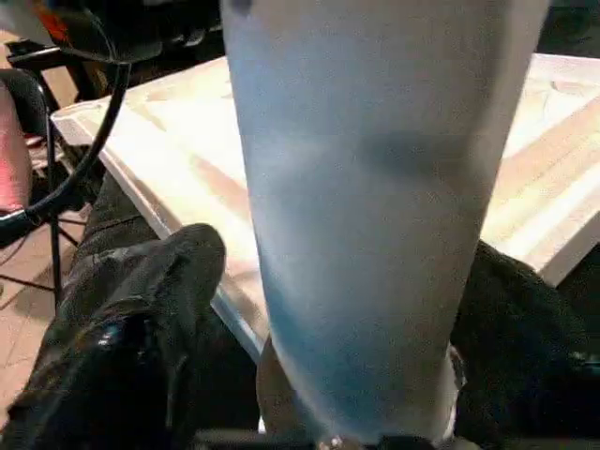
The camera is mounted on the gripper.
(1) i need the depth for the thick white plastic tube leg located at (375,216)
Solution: About 5.5 cm.
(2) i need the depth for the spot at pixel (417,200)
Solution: About 5.4 cm.
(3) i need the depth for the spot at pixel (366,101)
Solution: About 4.7 cm.
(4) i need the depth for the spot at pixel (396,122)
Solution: About 4.8 cm.
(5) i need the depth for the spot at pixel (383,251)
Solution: About 5.9 cm.
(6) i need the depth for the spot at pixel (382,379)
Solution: About 7.6 cm.
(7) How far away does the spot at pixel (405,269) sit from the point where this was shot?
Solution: About 6.1 cm.
